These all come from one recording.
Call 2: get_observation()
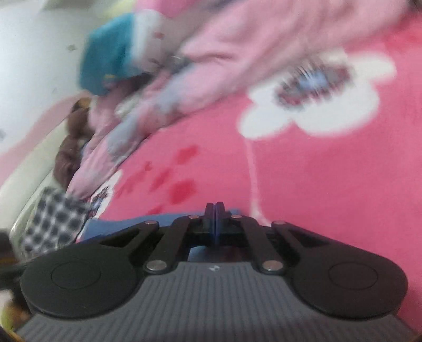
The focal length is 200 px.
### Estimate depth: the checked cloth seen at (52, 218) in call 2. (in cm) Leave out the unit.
44.1

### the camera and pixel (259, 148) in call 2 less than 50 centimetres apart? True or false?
true

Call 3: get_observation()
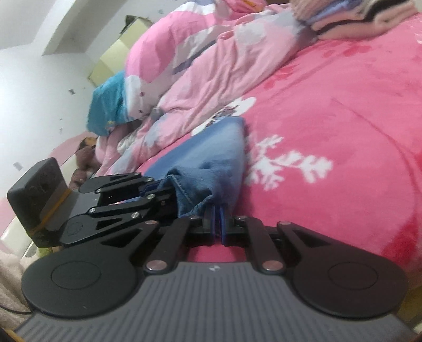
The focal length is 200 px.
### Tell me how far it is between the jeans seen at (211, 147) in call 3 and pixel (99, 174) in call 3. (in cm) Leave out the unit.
105.5

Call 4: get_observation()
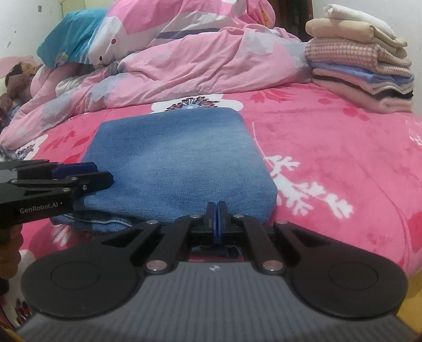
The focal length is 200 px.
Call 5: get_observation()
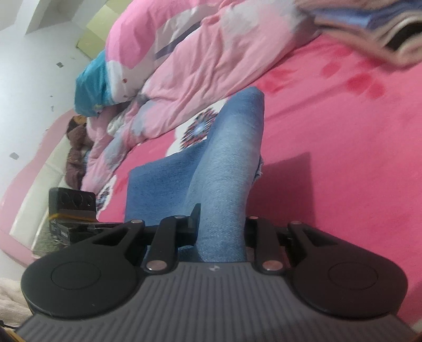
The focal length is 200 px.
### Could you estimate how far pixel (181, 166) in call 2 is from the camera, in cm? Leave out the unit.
32.2

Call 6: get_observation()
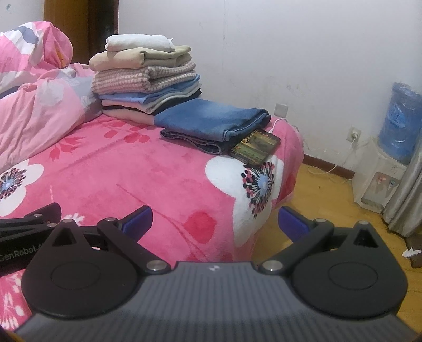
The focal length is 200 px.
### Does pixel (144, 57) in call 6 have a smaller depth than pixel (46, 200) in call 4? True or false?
false

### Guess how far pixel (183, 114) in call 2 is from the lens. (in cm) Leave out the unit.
48.0

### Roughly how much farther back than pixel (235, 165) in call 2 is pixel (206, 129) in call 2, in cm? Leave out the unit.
12.7

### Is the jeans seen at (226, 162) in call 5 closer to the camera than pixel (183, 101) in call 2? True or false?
true

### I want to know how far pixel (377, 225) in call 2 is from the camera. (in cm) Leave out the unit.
8.2

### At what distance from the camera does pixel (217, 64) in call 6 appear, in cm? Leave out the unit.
126.6

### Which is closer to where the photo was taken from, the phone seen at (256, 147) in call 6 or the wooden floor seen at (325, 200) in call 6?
phone

